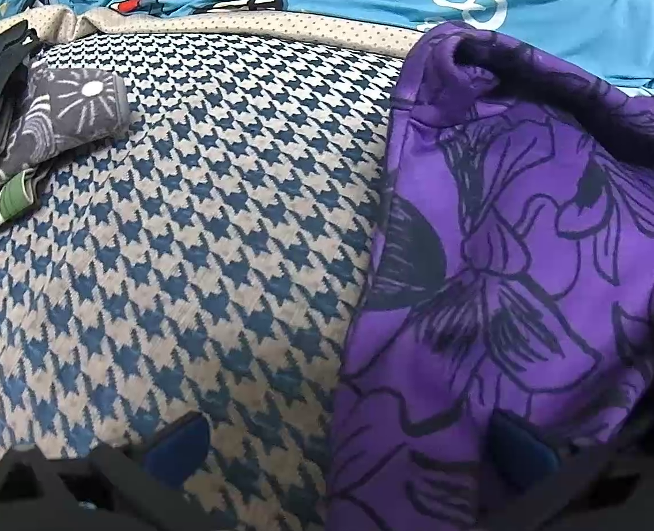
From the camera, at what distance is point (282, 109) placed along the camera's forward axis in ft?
1.006

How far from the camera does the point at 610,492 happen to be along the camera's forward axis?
0.069m

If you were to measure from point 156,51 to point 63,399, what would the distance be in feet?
1.185

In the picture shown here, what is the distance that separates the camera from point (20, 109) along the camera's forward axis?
0.778 ft

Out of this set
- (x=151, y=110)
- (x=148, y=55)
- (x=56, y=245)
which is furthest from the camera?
(x=148, y=55)

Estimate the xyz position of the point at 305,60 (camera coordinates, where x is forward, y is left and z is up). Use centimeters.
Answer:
(35.6, 2.1, 18.6)

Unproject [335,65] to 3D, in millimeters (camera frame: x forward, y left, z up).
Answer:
(351, -6, 178)

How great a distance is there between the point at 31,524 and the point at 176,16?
1.710 ft

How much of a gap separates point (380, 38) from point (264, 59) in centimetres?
11.1

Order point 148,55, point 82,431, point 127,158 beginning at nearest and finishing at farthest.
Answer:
point 82,431, point 127,158, point 148,55

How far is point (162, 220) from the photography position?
0.784ft

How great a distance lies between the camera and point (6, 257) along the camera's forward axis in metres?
0.218

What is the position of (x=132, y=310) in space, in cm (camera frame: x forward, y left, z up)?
(19.8, 9.7, -2.0)

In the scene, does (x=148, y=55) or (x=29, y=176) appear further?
(x=148, y=55)

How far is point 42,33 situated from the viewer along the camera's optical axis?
1.379ft

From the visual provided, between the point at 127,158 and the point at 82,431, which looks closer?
the point at 82,431

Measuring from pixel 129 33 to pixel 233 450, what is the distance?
50.2cm

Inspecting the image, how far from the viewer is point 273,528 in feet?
0.451

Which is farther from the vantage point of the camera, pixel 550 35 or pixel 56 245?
pixel 550 35

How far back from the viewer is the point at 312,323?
198mm

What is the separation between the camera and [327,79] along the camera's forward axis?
33.3cm

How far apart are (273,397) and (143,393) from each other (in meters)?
0.059

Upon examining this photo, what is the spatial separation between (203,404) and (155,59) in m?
0.353
